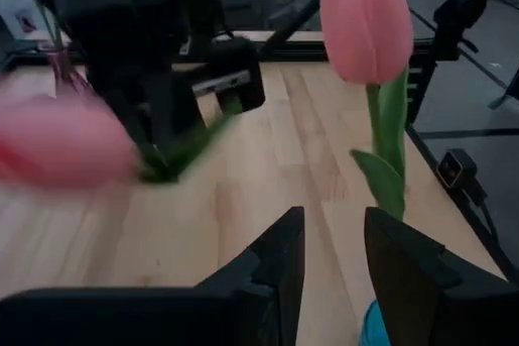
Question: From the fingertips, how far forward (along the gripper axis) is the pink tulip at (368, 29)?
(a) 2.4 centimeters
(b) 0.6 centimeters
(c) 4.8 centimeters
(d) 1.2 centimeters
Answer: (a) 2.4 centimeters

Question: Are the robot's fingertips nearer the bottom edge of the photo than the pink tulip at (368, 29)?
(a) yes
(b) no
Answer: (a) yes

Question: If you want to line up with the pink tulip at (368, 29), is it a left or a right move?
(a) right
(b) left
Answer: (a) right

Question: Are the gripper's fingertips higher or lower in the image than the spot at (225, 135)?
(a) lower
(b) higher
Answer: (a) lower

